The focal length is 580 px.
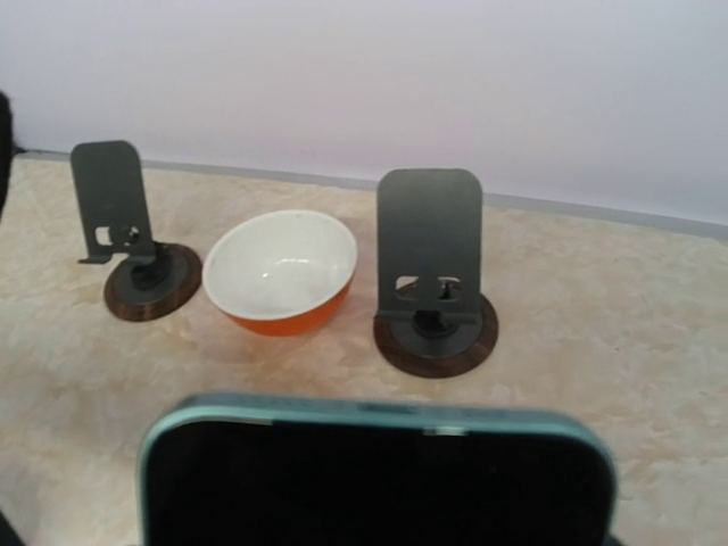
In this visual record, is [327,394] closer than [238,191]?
Yes

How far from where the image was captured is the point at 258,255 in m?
0.467

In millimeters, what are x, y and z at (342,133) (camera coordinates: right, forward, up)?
(-16, 576, 141)

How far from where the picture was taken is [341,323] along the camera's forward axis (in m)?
0.452

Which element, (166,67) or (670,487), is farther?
(166,67)

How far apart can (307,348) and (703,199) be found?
383 mm

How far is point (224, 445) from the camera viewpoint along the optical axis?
3.08 inches

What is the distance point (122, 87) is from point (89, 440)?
413 mm

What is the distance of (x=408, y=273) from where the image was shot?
37.9 centimetres

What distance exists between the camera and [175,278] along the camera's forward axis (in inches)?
19.49

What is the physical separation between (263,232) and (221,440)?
15.67 inches

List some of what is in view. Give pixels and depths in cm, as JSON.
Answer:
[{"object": "orange bowl", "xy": [283, 273], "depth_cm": 47.0}]

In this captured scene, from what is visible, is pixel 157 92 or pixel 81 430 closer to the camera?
pixel 81 430

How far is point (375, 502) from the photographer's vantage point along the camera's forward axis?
3.10 inches

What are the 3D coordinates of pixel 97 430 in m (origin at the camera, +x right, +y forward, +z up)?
(-0.194, 0.401, -0.117)

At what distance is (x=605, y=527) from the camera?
80 millimetres

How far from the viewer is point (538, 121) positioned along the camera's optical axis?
0.495m

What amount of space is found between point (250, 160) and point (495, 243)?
0.975ft
